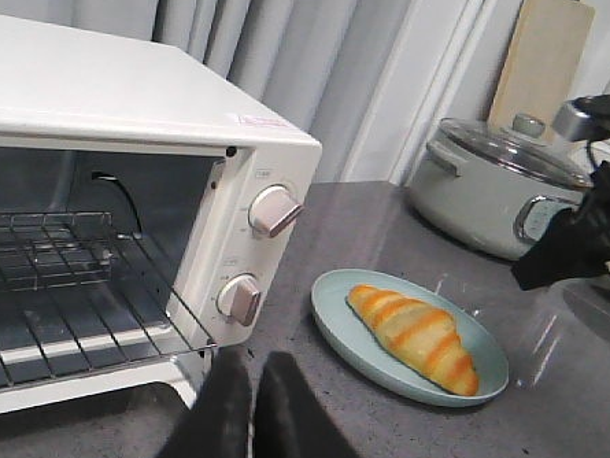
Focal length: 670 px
- depth from camera for the spot at x=266, y=376
Report lengths in millimetres. No need to be exact. Reply in plain English.
- 101 millimetres or so.
- depth from camera for the spot at x=394, y=457
Report lengths in millimetres. No need to be exact. Reply in plain English.
- 517 millimetres or so.
- depth from camera for the spot at x=570, y=377
Report lengths in millimetres. No need to be exact. Reply in plain English.
- 724 millimetres or so.
